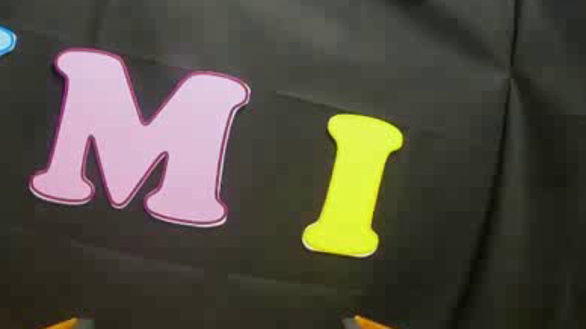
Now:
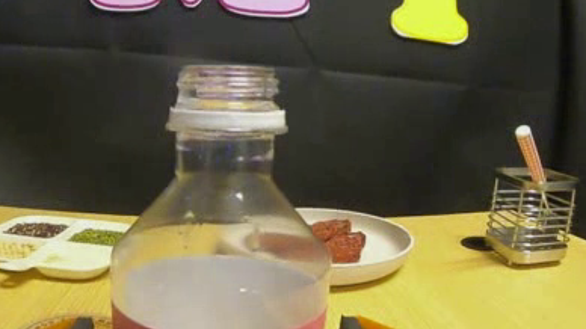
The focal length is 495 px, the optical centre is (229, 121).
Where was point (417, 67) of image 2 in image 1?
[320, 274]
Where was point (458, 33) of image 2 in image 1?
[367, 247]
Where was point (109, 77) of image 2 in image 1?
[39, 256]
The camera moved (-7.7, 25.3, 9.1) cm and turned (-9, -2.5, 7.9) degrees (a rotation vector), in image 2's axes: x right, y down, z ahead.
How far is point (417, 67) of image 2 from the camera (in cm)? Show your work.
Same point in image 1: (320, 274)
Lens distortion: too large to triangulate
Depth ≈ 75.7 cm
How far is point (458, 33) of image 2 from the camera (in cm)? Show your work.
Same point in image 1: (367, 247)
Lens distortion: too large to triangulate
Depth ≈ 75.9 cm
